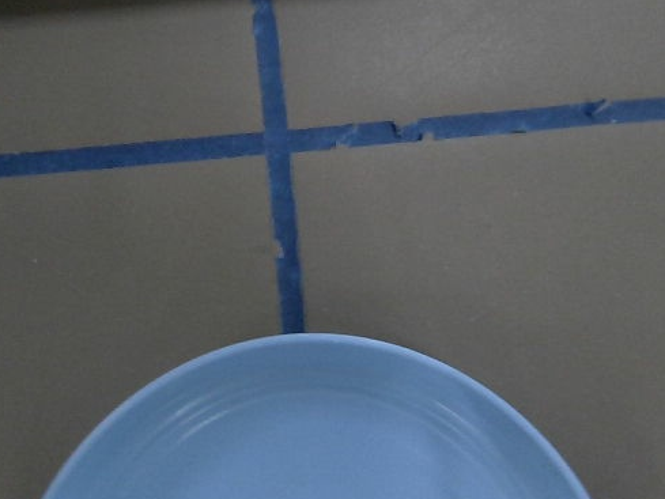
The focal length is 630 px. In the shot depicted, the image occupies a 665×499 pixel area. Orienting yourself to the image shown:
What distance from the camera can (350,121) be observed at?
0.26 m

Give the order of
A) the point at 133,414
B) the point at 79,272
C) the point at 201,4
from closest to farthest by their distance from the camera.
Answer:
the point at 133,414 < the point at 79,272 < the point at 201,4

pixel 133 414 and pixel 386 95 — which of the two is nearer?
pixel 133 414

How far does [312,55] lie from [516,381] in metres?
0.15

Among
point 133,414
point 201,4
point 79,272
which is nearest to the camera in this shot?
point 133,414

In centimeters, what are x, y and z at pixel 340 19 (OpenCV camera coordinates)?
(0.3, -9.6, 26.3)

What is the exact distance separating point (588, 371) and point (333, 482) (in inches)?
4.07

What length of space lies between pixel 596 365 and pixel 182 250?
0.16 meters

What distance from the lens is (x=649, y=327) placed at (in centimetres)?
24.3

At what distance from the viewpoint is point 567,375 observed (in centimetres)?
23.9

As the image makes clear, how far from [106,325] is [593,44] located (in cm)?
22.7

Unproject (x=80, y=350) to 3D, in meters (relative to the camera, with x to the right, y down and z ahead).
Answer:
(-0.096, 0.038, 0.236)

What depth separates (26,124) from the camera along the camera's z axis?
0.825ft

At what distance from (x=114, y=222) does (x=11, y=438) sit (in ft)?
0.29

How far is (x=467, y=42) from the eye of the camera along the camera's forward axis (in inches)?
10.33

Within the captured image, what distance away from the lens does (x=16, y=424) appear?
230 millimetres

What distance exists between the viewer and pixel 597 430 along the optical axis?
0.774ft

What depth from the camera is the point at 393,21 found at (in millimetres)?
264

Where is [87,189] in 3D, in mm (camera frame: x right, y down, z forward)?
(-98, -24, 247)

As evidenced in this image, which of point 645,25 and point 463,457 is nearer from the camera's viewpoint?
point 463,457

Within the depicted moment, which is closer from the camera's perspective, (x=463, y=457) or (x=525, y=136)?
(x=463, y=457)

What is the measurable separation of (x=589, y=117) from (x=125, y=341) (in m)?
0.20

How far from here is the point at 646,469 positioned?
0.768ft
